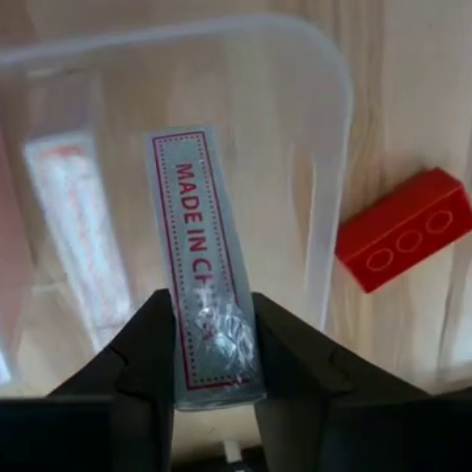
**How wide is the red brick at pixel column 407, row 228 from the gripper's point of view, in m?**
About 0.037m.

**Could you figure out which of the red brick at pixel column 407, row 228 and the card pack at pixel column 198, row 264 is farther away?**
The red brick is deeper.

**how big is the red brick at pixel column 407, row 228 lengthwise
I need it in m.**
Estimated 0.066m.

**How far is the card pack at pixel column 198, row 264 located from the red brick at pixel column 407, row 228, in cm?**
~15.9cm

